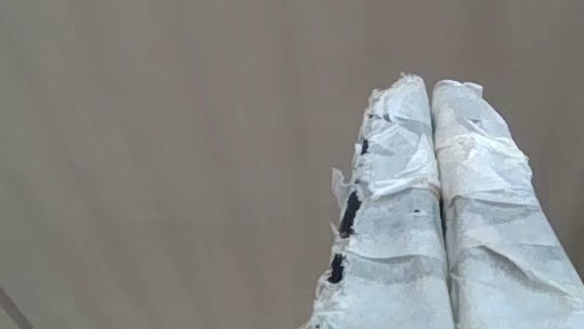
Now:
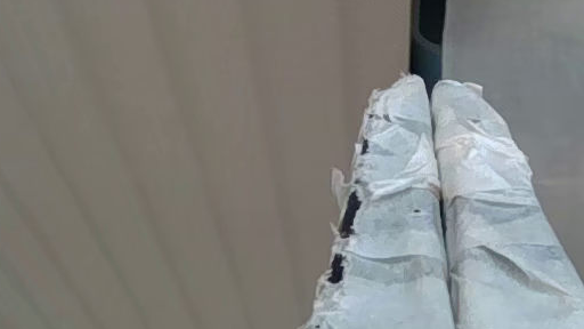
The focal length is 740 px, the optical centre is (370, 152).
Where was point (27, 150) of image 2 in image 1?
[198, 171]
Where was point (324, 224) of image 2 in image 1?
hidden
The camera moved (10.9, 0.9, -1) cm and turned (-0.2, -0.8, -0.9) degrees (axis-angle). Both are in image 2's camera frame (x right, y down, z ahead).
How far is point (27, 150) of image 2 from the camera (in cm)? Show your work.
In image 1: (198, 171)
Lens distortion: small
Corrected for the turn = (198, 171) rotated by (0.2, 0.8, 0.9) degrees = (209, 166)
Parallax in x = 209 - 27 = 182 px
Pixels from centre = 209 - 370 = -161 px
Depth = (focal length * move right - pixels from centre * move ahead) / parallax = (740 * 10.9 - (-161) * (-1)) / 182 = (8066 - 161) / 182 = 7905 / 182 = 43.4 cm
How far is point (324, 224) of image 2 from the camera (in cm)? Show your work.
In image 1: hidden, so can't triangulate
Depth ≈ 46.5 cm
